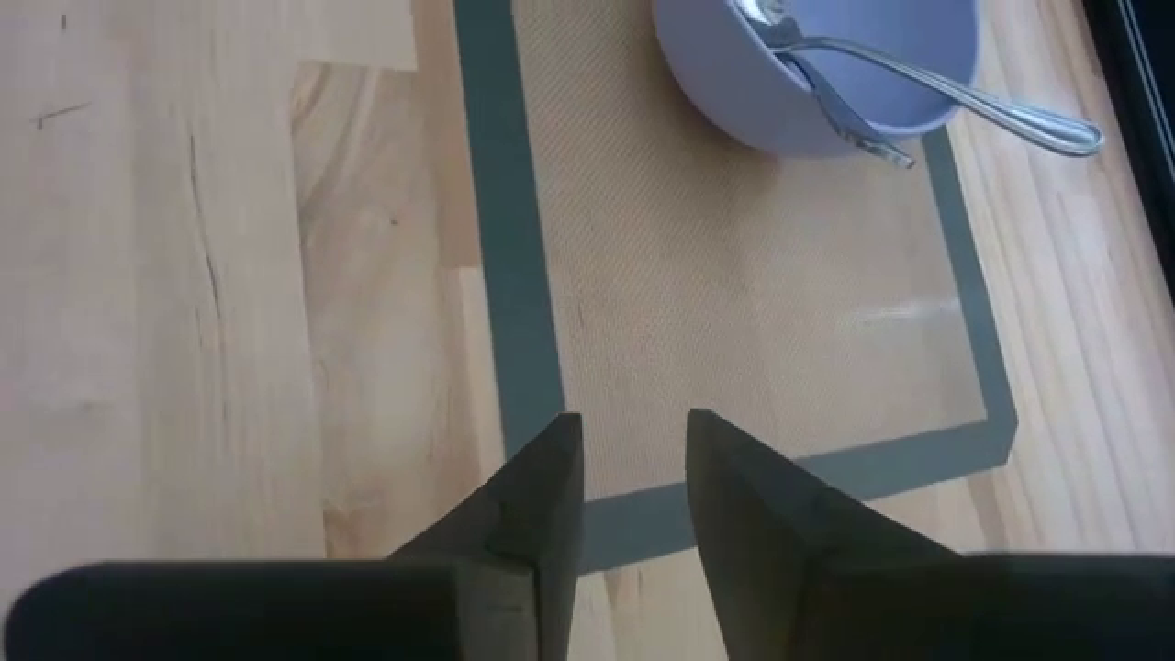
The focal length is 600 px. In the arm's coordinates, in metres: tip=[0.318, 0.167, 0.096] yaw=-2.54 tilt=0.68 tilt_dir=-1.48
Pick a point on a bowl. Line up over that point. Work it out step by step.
Bowl: pixel (749, 92)
Going straight down, the gripper lands at: (496, 451)
Offset right in the image ~ 0.076 m
Offset up in the image ~ 0.129 m
Image right, in the arm's axes = (cos(yaw), sin(yaw)) = (cos(-2.54), sin(-2.54)) = (-0.824, -0.566)
Image up, in the arm's axes = (-sin(yaw), cos(yaw)) = (0.566, -0.824)
Move = offset right * image right + offset up * image up = 0.076 * (-0.824, -0.566) + 0.129 * (0.566, -0.824) = (0.010, -0.149) m
Target = tip + move = (0.318, 0.167) + (0.010, -0.149) = (0.328, 0.018) m
Length of the move = sqrt(0.010**2 + (-0.149)**2) = 0.149 m
Lined up to begin with (within 0.02 m)? 0.149 >= 0.02, so no
